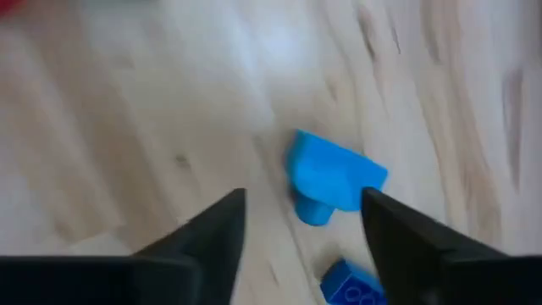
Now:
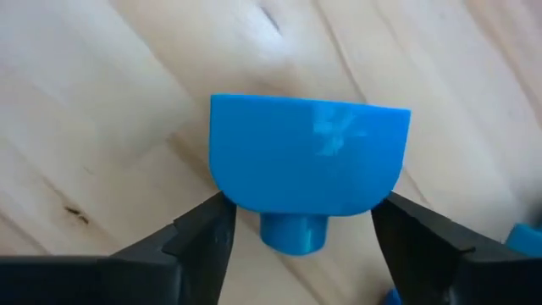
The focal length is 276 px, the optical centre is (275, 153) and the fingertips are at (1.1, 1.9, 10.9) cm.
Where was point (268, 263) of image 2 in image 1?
[279, 223]
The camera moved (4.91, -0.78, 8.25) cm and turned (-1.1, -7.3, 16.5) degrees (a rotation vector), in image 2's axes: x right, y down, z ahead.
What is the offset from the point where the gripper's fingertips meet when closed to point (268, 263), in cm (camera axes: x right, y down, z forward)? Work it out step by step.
In image 1: (279, 223)
Lens distortion: small
Without the rotation = (279, 223) rotated by (1.1, 7.3, -16.5) degrees = (333, 209)
Shift in x = 333 - 268 = 65 px
Pixels from centre = 333 - 275 = 58 px
Depth = (focal length * move right - pixels from centre * move ahead) / shift = (276 * 4.91 - 58 * 8.25) / 65 = (1355.16 - 478.5) / 65 = 876.66 / 65 = 13.5 cm
Right of the camera = (x - centre x) * depth / focal length = (268 - 275) * 13.5 / 276 = -0.3 cm
Down from the camera = (y - centre y) * depth / focal length = (263 - 153) * 13.5 / 276 = 5.4 cm
Offset = (right, down, depth) - fingertips = (-0.3, 5.4, 13.5) - (1.1, 1.9, 10.9) = (-1.4, 3.5, 2.6) cm
Would the fingertips close on that exact spot? no
